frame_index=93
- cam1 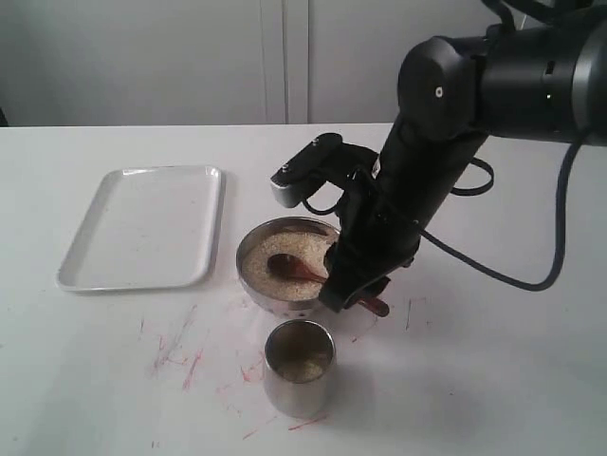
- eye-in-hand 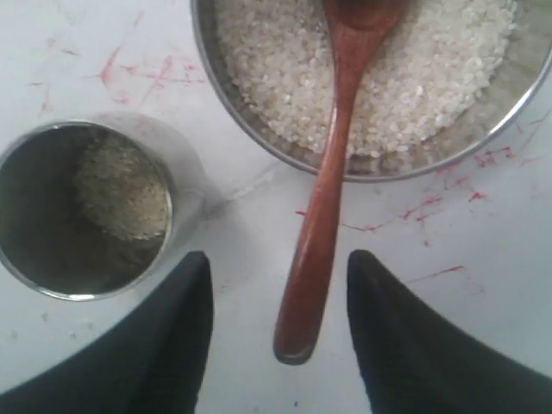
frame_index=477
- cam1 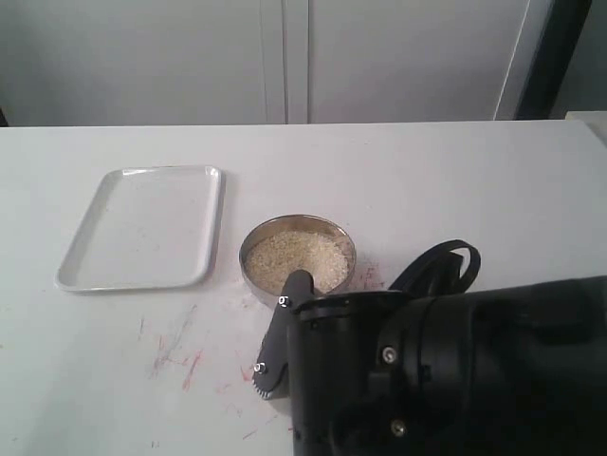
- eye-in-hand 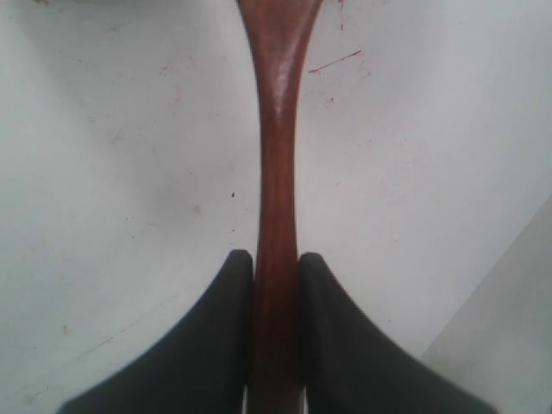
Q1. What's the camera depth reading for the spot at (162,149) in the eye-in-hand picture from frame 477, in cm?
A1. 21.1 cm

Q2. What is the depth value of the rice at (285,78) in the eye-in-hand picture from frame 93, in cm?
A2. 17.8 cm

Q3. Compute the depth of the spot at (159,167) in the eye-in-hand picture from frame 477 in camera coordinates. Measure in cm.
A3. 21.3 cm

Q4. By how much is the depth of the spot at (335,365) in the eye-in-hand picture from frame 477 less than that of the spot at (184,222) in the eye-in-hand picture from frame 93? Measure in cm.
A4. 10.4 cm

